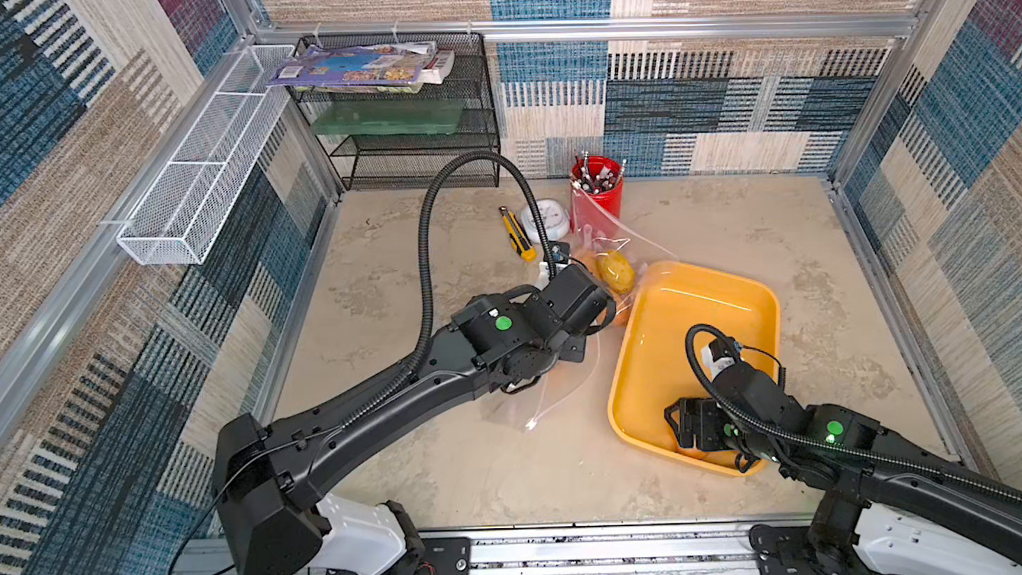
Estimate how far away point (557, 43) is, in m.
1.005
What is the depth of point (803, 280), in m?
1.055
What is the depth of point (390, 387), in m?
0.444
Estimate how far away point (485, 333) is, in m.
0.504
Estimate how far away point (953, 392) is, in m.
0.923
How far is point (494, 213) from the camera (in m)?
1.170
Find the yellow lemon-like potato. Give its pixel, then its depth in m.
(615, 271), 0.956 m
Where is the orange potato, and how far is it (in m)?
(585, 255), 0.984 m
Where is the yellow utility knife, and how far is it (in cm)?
(518, 238), 110.2 cm
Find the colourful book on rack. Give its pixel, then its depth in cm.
(387, 66), 83.1 cm
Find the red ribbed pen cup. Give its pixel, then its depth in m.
(596, 181), 1.015 m
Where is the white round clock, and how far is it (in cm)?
(553, 220), 111.9 cm
